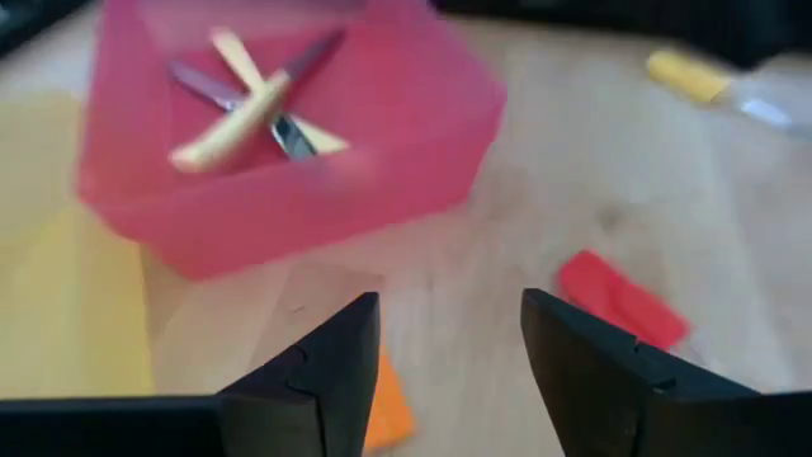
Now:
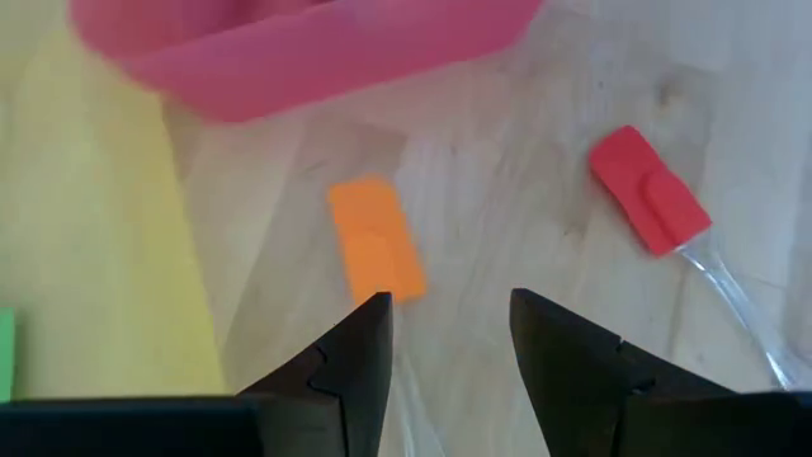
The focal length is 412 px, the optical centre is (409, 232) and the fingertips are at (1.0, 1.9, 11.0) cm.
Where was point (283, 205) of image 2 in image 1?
[262, 347]
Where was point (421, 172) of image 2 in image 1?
[401, 306]
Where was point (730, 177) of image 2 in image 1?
[691, 284]
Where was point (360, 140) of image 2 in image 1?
[340, 282]
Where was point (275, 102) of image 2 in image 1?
[259, 253]
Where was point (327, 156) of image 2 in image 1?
[308, 300]
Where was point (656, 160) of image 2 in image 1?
[618, 274]
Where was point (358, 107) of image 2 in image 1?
[337, 255]
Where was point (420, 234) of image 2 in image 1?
[403, 364]
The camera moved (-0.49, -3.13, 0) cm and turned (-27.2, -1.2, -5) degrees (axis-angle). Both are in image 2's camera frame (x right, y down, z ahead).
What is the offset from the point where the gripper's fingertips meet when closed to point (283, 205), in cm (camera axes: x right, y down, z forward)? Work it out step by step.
In image 1: (262, 347)
Lens distortion: small
Corrected for the turn = (262, 347) rotated by (27.2, 1.2, 5) degrees = (272, 135)
Shift in y = 135 - 205 = -70 px
Pixels from centre = 135 - 232 = -97 px
Depth = (focal length · move down - pixels from centre · move ahead) / shift = (412 · (-3.13) - (-97) · 0) / (-70) = (-1289.56 - 0) / (-70) = -1289.56 / (-70) = 18.4 cm
Right of the camera = (x - centre x) · depth / focal length = (283 - 409) · 18.4 / 412 = -5.6 cm
Down from the camera = (y - centre y) · depth / focal length = (205 - 232) · 18.4 / 412 = -1.2 cm
Offset = (right, down, depth) - fingertips = (-5.6, -1.2, 18.4) - (1.0, 1.9, 11.0) = (-6.6, -3.1, 7.4) cm
Would the fingertips close on that exact spot? no
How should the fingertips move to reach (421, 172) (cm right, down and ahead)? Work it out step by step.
In image 1: (401, 306)
Lens distortion: small
Corrected for the turn = (401, 306) rotated by (27.2, 1.2, 5) degrees = (412, 106)
Shift in y = 106 - 172 = -66 px
Pixels from centre = 106 - 232 = -126 px
Depth = (focal length · move down - pixels from centre · move ahead) / shift = (412 · (-3.13) - (-126) · 0) / (-66) = (-1289.56 - 0) / (-66) = -1289.56 / (-66) = 19.5 cm
Right of the camera = (x - centre x) · depth / focal length = (421 - 409) · 19.5 / 412 = 0.6 cm
Down from the camera = (y - centre y) · depth / focal length = (172 - 232) · 19.5 / 412 = -2.8 cm
Offset = (right, down, depth) - fingertips = (0.6, -2.8, 19.5) - (1.0, 1.9, 11.0) = (-0.4, -4.7, 8.5) cm
Would the fingertips close on that exact spot? no
